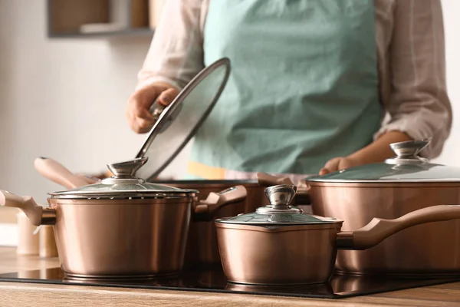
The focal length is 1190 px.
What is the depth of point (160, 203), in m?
1.631
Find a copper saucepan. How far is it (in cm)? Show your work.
Location: (198, 229)
Edges: (37, 169), (301, 206)
Span in pixels = sqrt((301 - 37)^2 + (206 - 169)^2) = 267 px
Physical span ≈ 41.1 cm
Depth = focal length * physical span / span in pixels = 1190 * 41.1 / 267 = 183.2 cm
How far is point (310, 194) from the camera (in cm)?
176.8
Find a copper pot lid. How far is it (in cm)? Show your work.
Location: (125, 185)
Edges: (50, 193), (195, 189)
Span in pixels = sqrt((195 - 50)^2 + (193 - 189)^2) = 145 px
Physical span ≈ 20.0 cm
Depth = focal length * physical span / span in pixels = 1190 * 20.0 / 145 = 164.1 cm
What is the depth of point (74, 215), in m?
1.626
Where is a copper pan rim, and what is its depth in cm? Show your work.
Location: (119, 202)
Edges: (49, 202), (195, 200)
Span in pixels = sqrt((195 - 49)^2 + (202 - 200)^2) = 146 px
Physical span ≈ 19.7 cm
Depth = focal length * physical span / span in pixels = 1190 * 19.7 / 146 = 160.6 cm
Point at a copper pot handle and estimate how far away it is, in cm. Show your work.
Location: (58, 173)
Edges: (34, 161), (85, 185)
Span in pixels = sqrt((85 - 34)^2 + (185 - 161)^2) = 56 px
Physical span ≈ 8.9 cm
Depth = focal length * physical span / span in pixels = 1190 * 8.9 / 56 = 189.1 cm
